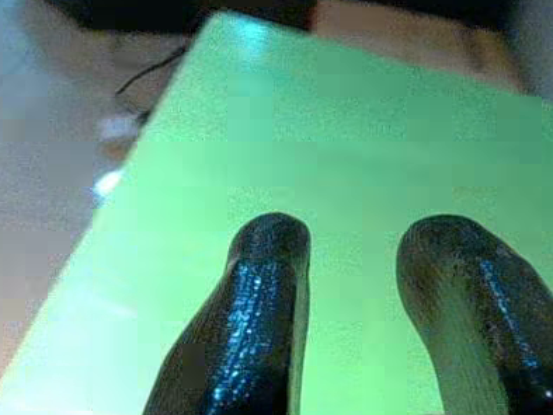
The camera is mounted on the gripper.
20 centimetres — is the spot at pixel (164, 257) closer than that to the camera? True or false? false
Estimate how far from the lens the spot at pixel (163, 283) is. The depth is 33.5 centimetres.
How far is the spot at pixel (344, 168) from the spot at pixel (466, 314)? ~36.6 centimetres
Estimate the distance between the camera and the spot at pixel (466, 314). Looks like 7.4 centimetres.
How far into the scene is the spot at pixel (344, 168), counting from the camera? I'd estimate 43.6 centimetres.
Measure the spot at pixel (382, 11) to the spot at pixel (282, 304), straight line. About 91.3 centimetres.
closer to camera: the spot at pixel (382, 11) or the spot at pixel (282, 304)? Pretty sure it's the spot at pixel (282, 304).
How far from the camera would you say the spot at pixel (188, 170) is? Depth: 40.7 centimetres.
